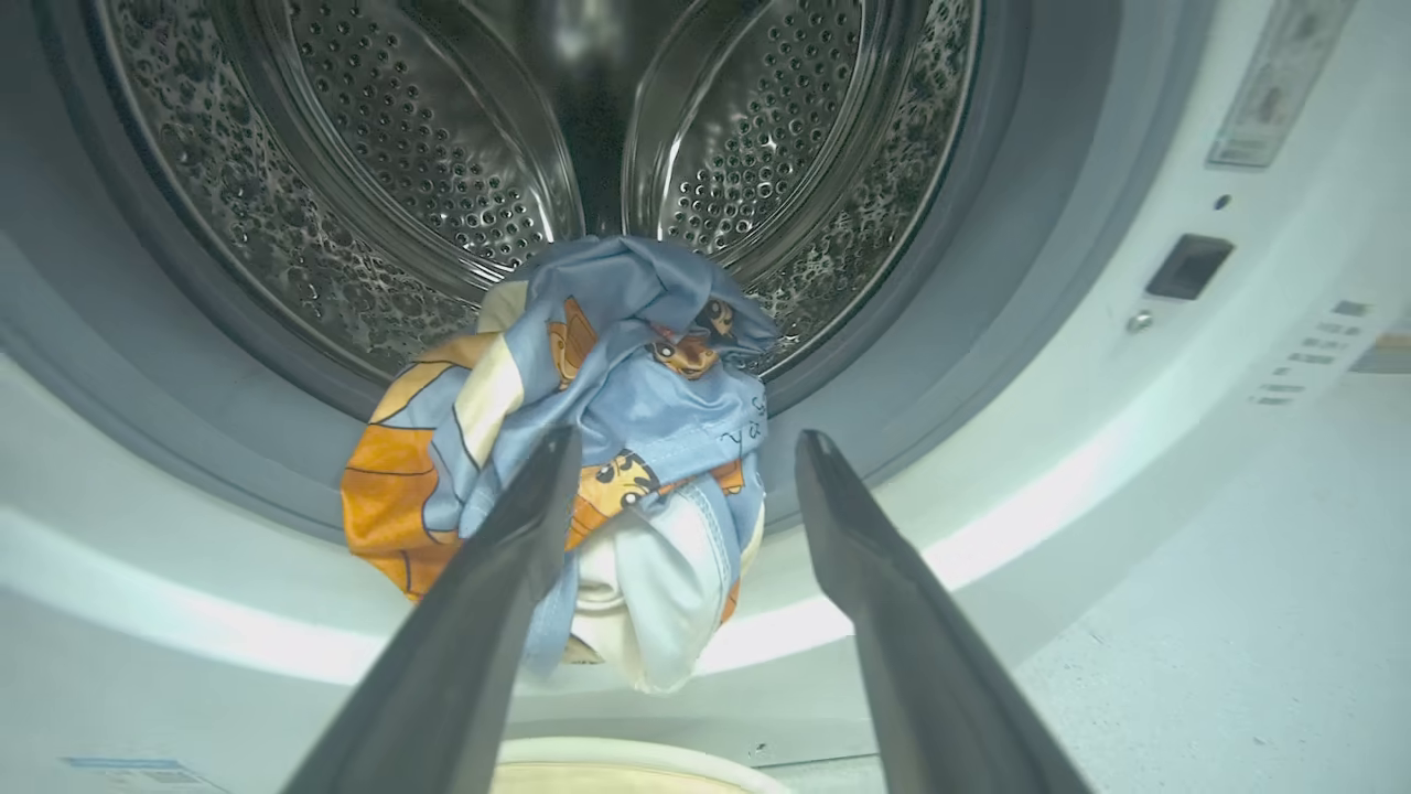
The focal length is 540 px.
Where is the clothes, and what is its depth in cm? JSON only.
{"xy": [617, 441], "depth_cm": 21.0}
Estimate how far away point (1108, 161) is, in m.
0.145
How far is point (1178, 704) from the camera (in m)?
0.562
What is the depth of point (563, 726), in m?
0.306
